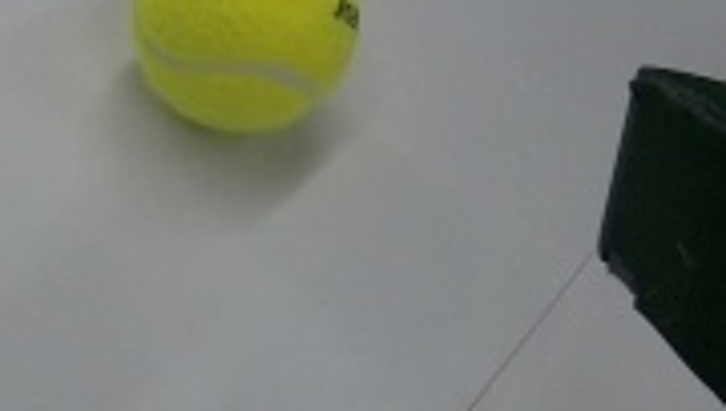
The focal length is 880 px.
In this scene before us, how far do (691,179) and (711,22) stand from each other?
13.44 inches

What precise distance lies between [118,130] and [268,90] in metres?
0.05

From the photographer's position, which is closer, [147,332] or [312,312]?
[147,332]

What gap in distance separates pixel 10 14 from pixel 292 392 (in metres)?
0.15

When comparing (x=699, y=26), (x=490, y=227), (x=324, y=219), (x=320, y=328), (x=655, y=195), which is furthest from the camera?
(x=699, y=26)

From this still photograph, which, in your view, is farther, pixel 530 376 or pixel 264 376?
pixel 530 376

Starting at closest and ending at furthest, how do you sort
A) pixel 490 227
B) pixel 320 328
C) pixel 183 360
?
pixel 183 360 → pixel 320 328 → pixel 490 227

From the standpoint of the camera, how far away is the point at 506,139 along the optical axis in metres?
0.31

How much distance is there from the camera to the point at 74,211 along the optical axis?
234mm

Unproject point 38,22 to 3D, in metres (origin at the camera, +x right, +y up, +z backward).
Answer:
(-0.106, 0.060, -0.273)

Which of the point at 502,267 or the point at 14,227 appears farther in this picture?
the point at 502,267

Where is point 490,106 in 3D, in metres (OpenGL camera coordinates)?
(0.043, 0.035, -0.322)

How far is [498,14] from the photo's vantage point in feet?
1.18

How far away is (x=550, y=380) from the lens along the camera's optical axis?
25.8cm

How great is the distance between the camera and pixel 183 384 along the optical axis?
215 mm

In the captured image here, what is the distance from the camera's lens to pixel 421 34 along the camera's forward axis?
1.096 feet

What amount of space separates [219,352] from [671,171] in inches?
5.93

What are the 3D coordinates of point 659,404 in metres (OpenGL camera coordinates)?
(0.082, -0.057, -0.267)

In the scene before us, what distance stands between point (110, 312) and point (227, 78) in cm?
6.9

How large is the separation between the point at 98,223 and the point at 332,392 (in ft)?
0.26

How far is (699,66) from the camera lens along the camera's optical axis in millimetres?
381

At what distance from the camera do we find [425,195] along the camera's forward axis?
0.28 m

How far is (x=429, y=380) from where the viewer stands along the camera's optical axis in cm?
24.3
